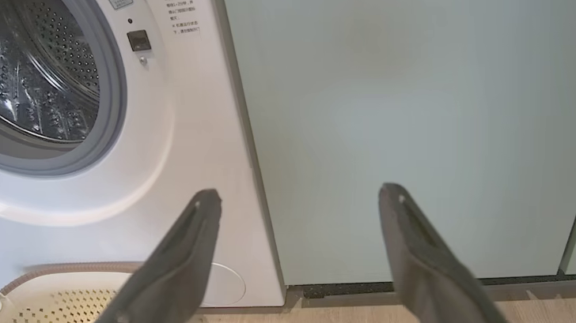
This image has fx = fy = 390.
How far is the white washing machine @ (176,125) away from point (433,59)?
(A) 30.5cm (B) 51.1cm (C) 18.2cm

A

Point (404,20) is less than 20cm from camera, true?
(A) Yes (B) No

B

Where along the depth axis is point (558,195), counting from the camera?
(A) 219.1cm (B) 463.4cm (C) 49.0cm (D) 103.6cm

C

How far would I have to move to get from point (558,195) to point (556,293) in a straight line?
(A) 13.7cm (B) 24.7cm

B

How much distance separates the camera from point (471,304)?
(A) 35.4cm (B) 11.6cm (C) 20.3cm (D) 6.7cm

D

How much distance separates the camera from point (375,306)?
(A) 123.0cm (B) 19.5cm (C) 36.1cm (D) 66.6cm

D

Between point (404,20) and point (520,37), how far is it?
(A) 12.3cm (B) 3.6cm (C) 6.6cm (D) 22.6cm

A

